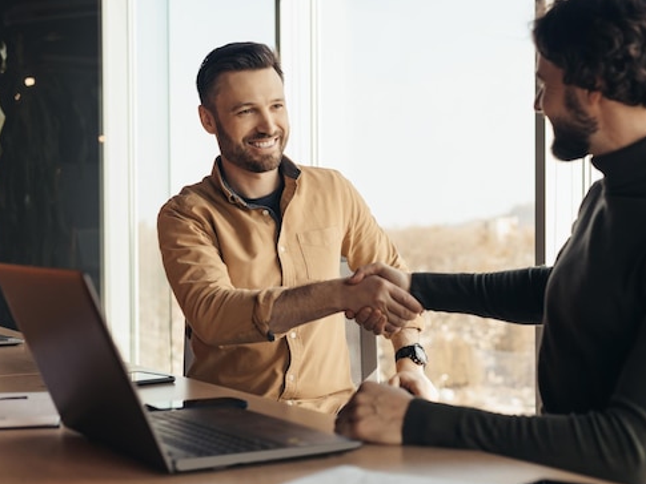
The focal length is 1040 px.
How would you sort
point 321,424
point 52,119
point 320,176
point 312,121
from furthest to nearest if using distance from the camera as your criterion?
point 52,119
point 312,121
point 320,176
point 321,424

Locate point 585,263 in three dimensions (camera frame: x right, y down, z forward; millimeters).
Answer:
(432, 36, 1711)

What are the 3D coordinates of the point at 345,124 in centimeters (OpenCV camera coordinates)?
(9, -48, 423)

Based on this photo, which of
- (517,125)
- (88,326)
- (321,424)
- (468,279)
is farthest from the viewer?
(517,125)

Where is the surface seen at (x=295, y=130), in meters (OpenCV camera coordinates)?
(-0.12, -0.49, 4.57)

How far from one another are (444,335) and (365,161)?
77cm

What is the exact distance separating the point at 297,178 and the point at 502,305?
79 cm

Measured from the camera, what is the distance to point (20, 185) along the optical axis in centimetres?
552

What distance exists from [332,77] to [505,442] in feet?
10.2

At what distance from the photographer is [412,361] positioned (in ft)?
8.43

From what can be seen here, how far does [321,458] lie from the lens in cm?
139

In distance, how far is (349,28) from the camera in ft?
13.7

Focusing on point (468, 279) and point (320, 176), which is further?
point (320, 176)

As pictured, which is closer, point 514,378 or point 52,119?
point 514,378

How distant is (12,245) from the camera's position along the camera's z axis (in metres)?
5.56

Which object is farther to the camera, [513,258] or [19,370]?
[513,258]

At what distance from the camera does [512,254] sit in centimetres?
343

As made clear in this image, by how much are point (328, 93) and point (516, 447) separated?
316cm

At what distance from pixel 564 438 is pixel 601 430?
0.05 metres

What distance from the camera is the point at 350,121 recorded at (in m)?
4.17

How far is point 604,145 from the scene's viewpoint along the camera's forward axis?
5.83ft

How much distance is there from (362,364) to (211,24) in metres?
2.50

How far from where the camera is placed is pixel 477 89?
352 cm
